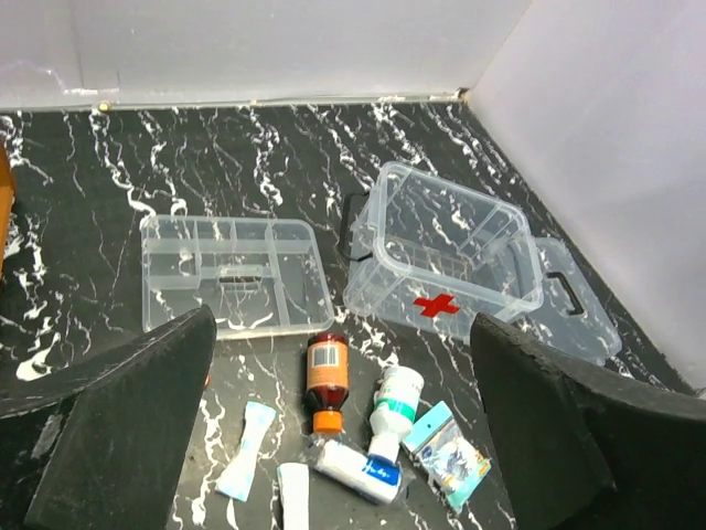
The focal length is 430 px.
Measure the width of the white bottle near [393, 414] from the image.
[1] 1.5 centimeters
[2] 4.1 centimeters
[3] 2.5 centimeters
2

Give an estimate of the overall length of the white bottle near [393, 414].
[1] 9.9 centimeters
[2] 44.1 centimeters
[3] 20.9 centimeters
1

